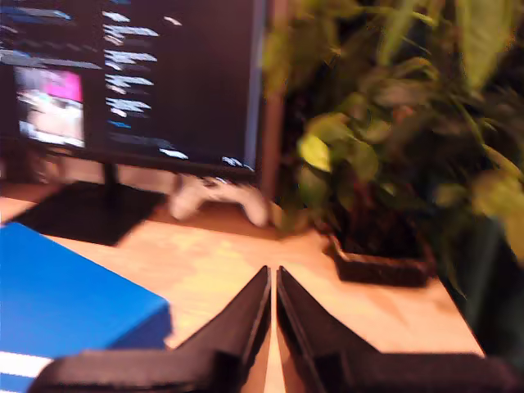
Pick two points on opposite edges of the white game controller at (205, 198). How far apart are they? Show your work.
Physical size ≈ 15.8 cm
Edge pixels: (171, 196), (266, 204)
Size in pixels = √((266 - 171)² + (204 - 196)²) = 95 px
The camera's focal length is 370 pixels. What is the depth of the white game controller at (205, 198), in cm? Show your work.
Distance from the camera = focal length × physical size / size in pixels = 370 × 15.8 / 95 = 61.5 cm
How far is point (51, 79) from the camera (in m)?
0.490
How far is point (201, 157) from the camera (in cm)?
48.9
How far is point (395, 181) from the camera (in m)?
0.455
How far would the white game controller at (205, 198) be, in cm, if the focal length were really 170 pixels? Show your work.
Distance from the camera = focal length × physical size / size in pixels = 170 × 15.8 / 95 = 28.3 cm
